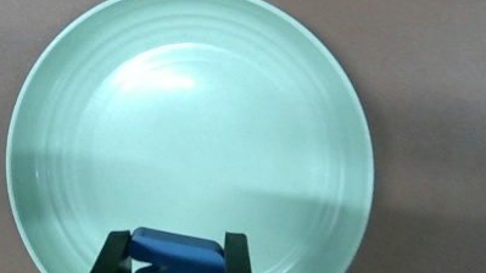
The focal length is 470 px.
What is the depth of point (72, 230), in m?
0.279
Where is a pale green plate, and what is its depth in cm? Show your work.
Pixel: (186, 111)
Endpoints: (12, 118), (372, 161)
Apparent size = sqrt((372 - 12)^2 + (161 - 118)^2) = 363 px
True size ≈ 19.4 cm
Depth = focal length * true size / apparent size = 470 * 19.4 / 363 = 25.1 cm
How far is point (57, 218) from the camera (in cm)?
27.9
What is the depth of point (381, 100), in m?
0.263
